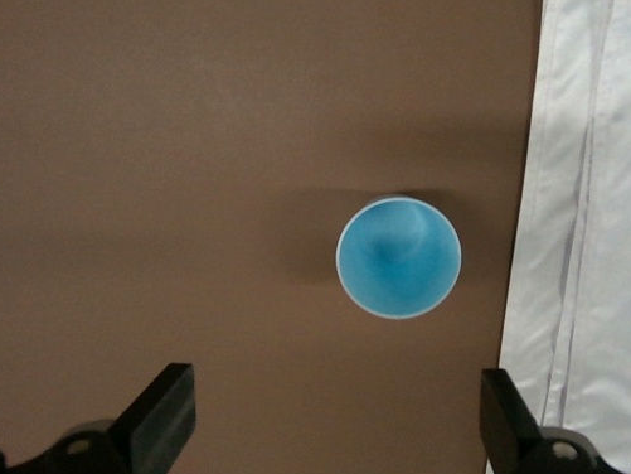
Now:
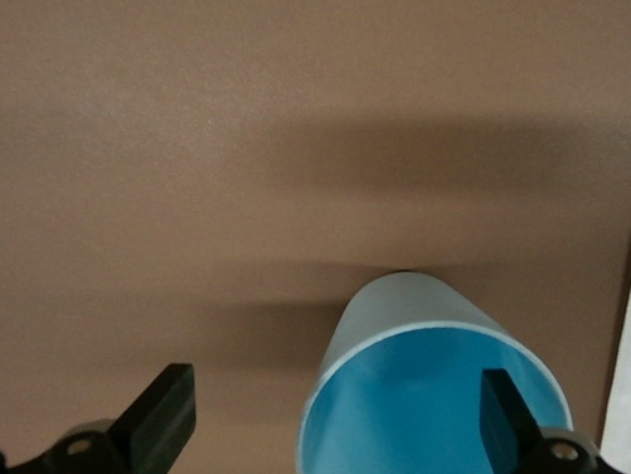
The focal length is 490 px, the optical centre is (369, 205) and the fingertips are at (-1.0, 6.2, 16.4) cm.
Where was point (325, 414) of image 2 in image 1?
[345, 264]
